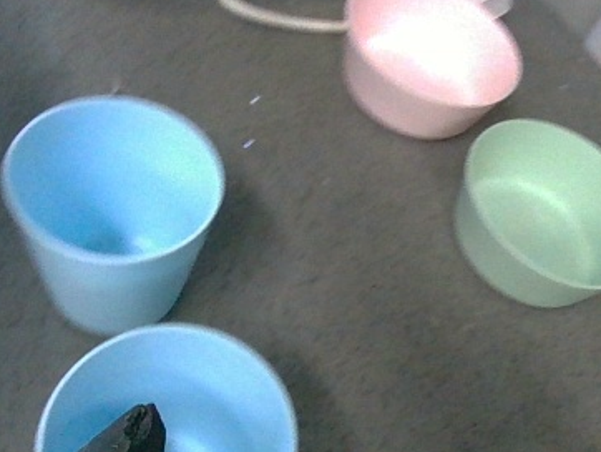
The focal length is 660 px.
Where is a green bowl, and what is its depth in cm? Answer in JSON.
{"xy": [553, 220], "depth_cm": 42.9}
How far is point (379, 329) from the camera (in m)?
0.35
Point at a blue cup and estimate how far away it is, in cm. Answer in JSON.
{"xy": [112, 181], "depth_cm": 28.9}
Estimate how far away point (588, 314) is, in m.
0.40
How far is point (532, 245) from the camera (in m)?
0.41
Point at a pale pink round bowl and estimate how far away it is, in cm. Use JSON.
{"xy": [429, 62], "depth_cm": 46.9}
